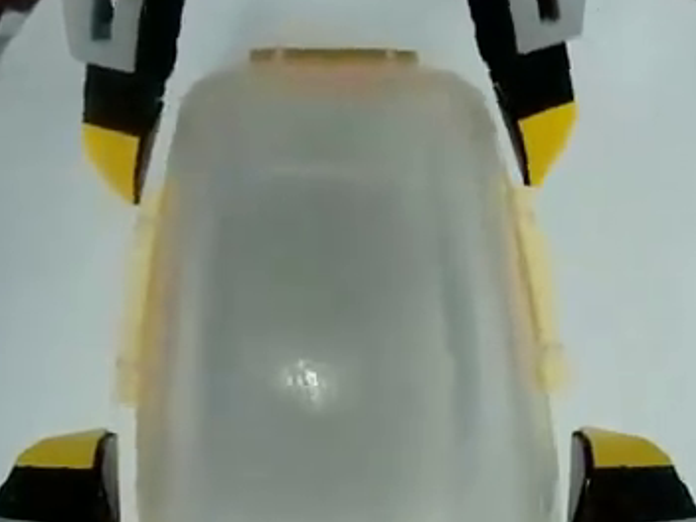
Question: Which of these is closer to the viewer: the surface at <117, 42> or the surface at <584, 287>? Answer in JSON.
Answer: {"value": "surface at <117, 42>"}

Question: Find the distance between the surface at <584, 287> and the surface at <117, 42>. Answer in inches. Answer in JSON.
Answer: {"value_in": 8.8}

Question: Compare the surface at <60, 418> with the surface at <588, 78>: which one is closer to the camera? Answer in JSON.
Answer: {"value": "surface at <60, 418>"}

Question: Figure out the depth difference between the surface at <275, 48> and the closer surface at <519, 38>
Answer in inches. Answer in JSON.
Answer: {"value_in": 6.1}

Question: what depth is the surface at <46, 198> at
Answer in inches. Answer in JSON.
Answer: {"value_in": 7.6}

